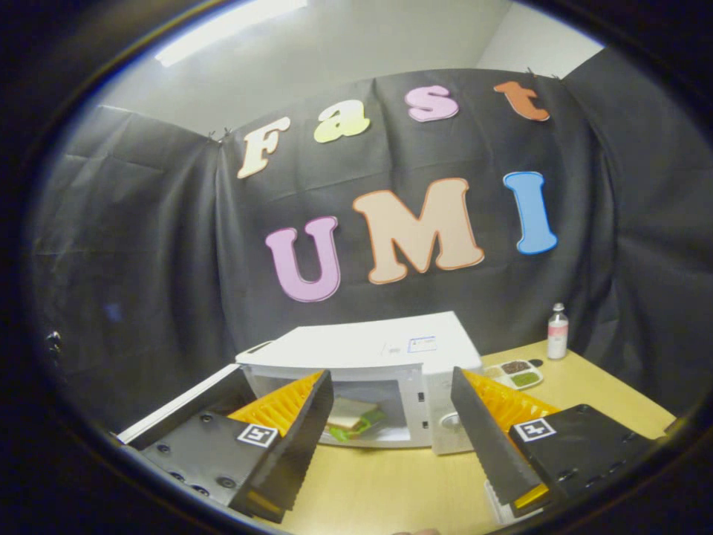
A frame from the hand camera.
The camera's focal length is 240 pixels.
Query: Give the pixel coordinates of a white microwave. (Use 'N/A' if it's out of view.)
Result: x=359, y=348
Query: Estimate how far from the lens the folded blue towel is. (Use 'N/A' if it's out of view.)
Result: N/A
Query: Do you see a small condiment tray anywhere? Write 1 for yes and 0 for no.
Result: 1
Query: How far is the bottle @ x=556, y=331 to the surface at x=257, y=384? (Use 'N/A' if it's out of view.)
Result: 768 mm
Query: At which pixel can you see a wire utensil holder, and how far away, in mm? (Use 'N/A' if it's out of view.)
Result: N/A
